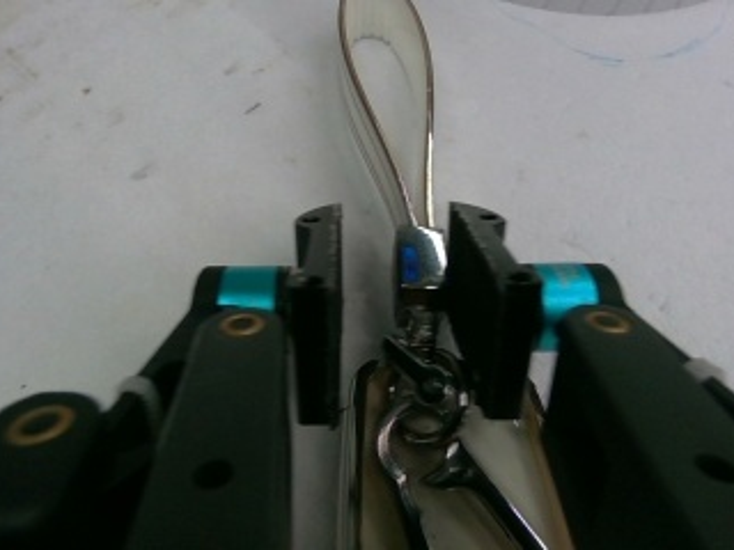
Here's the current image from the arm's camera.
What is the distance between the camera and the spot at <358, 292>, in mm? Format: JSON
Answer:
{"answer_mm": 106}
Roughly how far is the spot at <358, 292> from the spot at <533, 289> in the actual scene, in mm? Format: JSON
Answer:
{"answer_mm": 42}
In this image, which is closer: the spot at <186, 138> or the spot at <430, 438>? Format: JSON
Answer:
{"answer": "spot at <430, 438>"}
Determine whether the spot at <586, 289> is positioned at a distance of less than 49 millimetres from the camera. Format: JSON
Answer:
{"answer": false}
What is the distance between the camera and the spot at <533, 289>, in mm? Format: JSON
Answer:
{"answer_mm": 72}
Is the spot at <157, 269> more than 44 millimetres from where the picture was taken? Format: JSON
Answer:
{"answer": true}
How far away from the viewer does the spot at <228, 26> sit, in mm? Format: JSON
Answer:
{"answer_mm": 137}
